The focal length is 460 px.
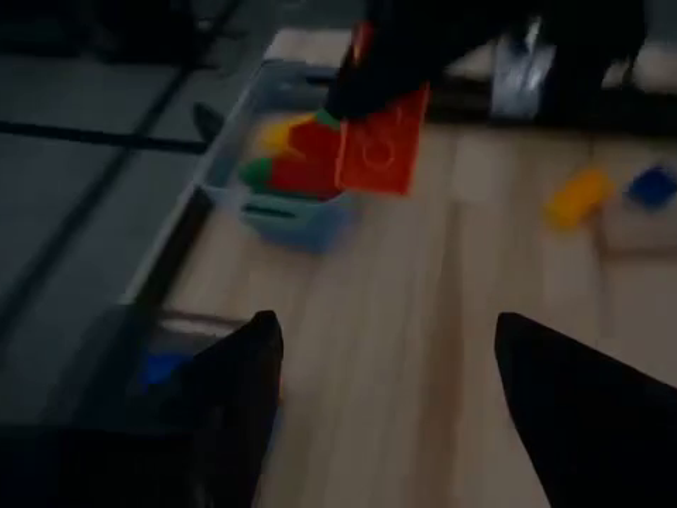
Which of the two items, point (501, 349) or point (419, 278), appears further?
point (419, 278)

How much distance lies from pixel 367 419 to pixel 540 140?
14.05 inches

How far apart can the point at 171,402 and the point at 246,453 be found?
0.022m

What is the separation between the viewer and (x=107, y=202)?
5.611 feet

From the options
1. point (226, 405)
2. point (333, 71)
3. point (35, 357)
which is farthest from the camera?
point (35, 357)

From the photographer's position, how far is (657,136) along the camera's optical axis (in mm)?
479

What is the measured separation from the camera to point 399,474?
32.3 cm

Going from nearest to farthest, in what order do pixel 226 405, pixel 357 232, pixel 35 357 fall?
pixel 226 405
pixel 357 232
pixel 35 357

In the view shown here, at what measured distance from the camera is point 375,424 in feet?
1.132

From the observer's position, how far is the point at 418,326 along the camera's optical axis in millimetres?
388

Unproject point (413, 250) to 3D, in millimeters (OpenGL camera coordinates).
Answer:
(72, 3, -433)

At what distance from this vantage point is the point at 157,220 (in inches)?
63.82

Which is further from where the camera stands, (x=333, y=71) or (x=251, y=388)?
(x=333, y=71)

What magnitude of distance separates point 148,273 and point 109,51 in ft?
7.499

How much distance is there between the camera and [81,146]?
1.924 metres

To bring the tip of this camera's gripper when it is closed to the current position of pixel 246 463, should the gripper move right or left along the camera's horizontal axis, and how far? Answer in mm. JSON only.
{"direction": "left", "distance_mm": 30}

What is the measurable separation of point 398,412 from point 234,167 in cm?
31.9

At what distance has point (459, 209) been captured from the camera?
45.5 centimetres

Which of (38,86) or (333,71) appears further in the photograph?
(38,86)

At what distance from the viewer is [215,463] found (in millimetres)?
66

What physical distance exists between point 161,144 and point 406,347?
5.777ft

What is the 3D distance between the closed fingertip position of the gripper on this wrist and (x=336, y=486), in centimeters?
26.0

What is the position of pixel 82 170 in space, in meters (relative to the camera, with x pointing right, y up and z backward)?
(-1.014, 0.333, -1.837)

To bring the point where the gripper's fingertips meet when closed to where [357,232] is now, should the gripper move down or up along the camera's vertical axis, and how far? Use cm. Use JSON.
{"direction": "up", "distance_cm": 4.2}

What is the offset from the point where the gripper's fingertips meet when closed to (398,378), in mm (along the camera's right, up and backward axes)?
(34, -80, -254)

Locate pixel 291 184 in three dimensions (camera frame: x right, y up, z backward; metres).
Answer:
(-0.043, 0.064, -0.422)

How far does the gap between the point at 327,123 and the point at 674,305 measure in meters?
0.348
